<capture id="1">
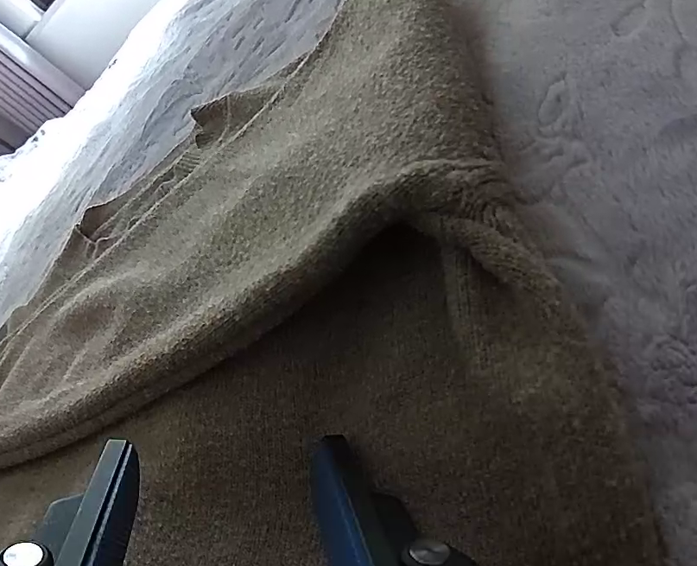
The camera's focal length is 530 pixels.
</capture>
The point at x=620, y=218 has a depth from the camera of 0.085 m.
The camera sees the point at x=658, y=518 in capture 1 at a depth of 0.065 m.
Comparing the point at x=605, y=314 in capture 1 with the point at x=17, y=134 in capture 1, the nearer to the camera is the point at x=605, y=314 in capture 1.
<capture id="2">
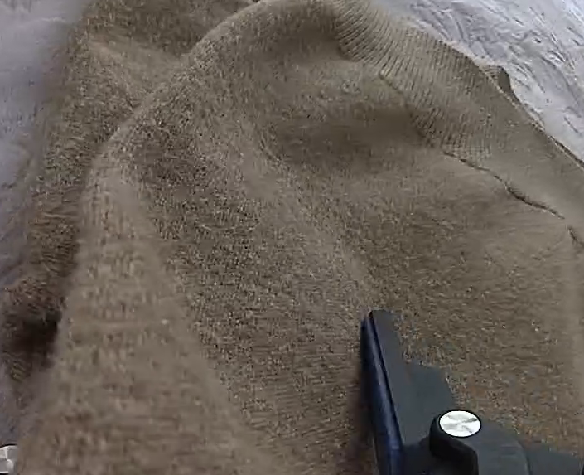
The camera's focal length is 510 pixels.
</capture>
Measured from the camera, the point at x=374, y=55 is 0.184 m away.
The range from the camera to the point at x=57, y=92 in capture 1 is 1.847 m.
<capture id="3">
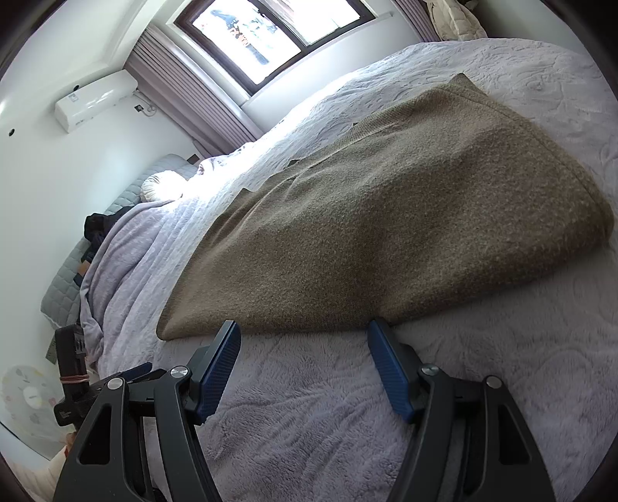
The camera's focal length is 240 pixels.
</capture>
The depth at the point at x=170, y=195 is 1.330 m.
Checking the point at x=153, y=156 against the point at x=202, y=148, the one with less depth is the point at x=153, y=156.
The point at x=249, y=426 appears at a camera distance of 0.109 m.
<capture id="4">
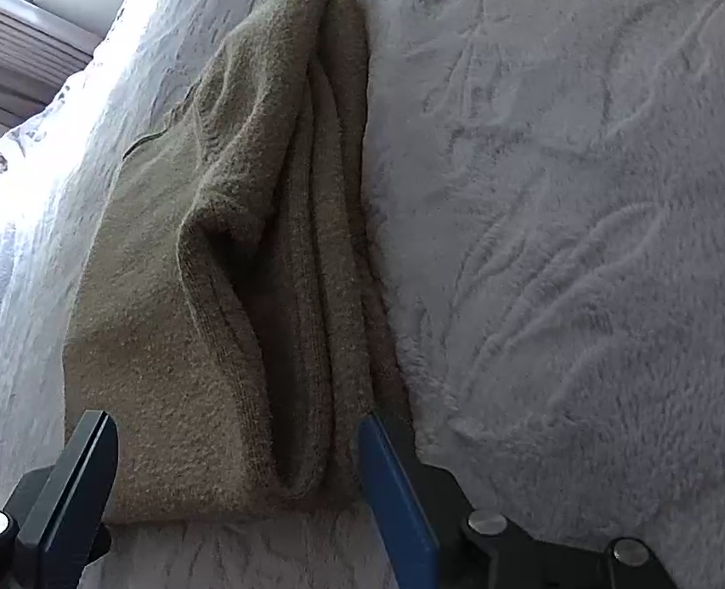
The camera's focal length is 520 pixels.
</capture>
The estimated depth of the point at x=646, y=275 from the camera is 0.097 m.
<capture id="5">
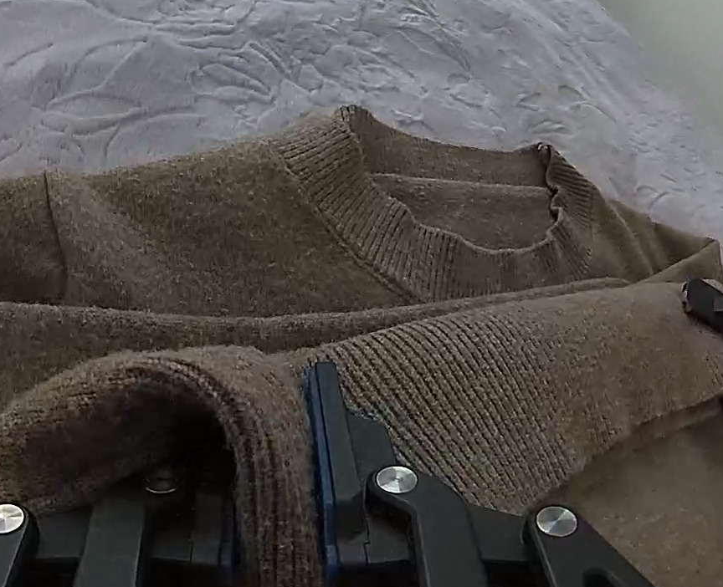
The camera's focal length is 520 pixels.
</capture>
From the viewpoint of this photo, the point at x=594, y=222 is 0.255 m away.
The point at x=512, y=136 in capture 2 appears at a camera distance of 0.226 m.
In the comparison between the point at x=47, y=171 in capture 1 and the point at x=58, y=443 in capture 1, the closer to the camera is the point at x=58, y=443 in capture 1.
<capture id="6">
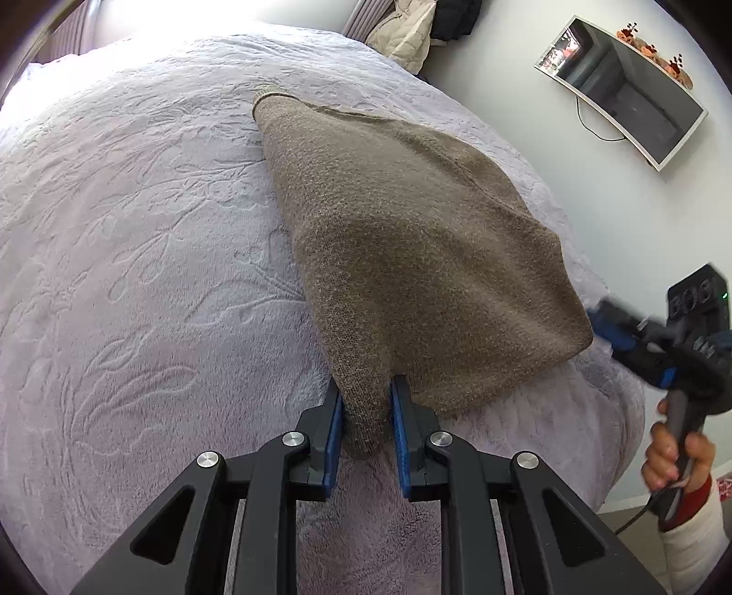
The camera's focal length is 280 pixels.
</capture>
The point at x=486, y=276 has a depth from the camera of 0.156 m.
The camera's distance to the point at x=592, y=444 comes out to 0.166 m.
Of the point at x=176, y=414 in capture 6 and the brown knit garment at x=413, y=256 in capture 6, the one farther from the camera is the brown knit garment at x=413, y=256 in capture 6.
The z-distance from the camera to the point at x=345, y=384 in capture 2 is 0.114 m.
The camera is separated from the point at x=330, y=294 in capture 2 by 0.125 m.
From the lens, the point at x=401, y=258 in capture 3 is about 0.113 m away.
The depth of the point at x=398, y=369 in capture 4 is 0.144 m.
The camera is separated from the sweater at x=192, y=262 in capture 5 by 0.135 m.
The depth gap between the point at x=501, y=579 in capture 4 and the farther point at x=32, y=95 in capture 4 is 1.948 m.
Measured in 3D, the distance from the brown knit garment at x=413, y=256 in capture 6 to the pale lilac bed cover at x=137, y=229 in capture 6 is 0.160 m.
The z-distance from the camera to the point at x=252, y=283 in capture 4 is 0.174 m.
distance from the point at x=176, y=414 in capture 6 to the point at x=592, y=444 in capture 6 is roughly 0.290 m
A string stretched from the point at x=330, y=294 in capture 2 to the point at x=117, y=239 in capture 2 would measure 0.054 m.
